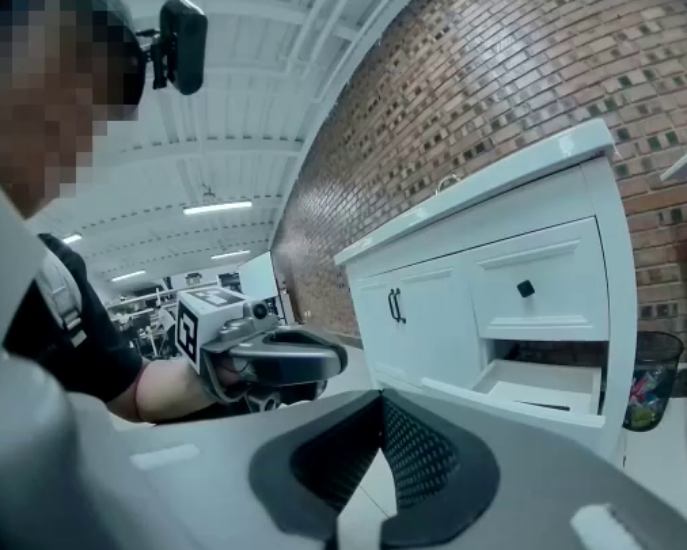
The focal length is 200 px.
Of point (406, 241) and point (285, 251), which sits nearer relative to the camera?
point (406, 241)

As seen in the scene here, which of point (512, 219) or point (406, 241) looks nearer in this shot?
point (512, 219)

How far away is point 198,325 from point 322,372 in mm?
120

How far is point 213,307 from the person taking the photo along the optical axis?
0.19m

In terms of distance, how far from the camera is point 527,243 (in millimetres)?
296

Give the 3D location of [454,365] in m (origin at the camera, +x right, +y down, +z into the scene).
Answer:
(0.313, 0.263, 0.498)

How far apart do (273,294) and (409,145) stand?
11.025 feet

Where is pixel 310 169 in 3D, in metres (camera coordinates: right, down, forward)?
(-0.491, -1.468, 2.737)

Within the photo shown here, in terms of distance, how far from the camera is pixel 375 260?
0.77 metres

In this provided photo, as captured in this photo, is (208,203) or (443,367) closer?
(443,367)

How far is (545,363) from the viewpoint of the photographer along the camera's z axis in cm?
53.1

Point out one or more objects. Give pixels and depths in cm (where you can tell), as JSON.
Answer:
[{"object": "open drawer", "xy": [542, 389], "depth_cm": 28.6}, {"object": "bin", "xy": [646, 376]}]

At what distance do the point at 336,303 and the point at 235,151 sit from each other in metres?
2.62

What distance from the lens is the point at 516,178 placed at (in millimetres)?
274

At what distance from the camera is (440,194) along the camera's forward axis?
0.43 m

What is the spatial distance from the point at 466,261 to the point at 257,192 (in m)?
4.37

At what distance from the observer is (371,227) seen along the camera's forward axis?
163.1cm

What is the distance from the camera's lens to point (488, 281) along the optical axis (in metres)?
0.39
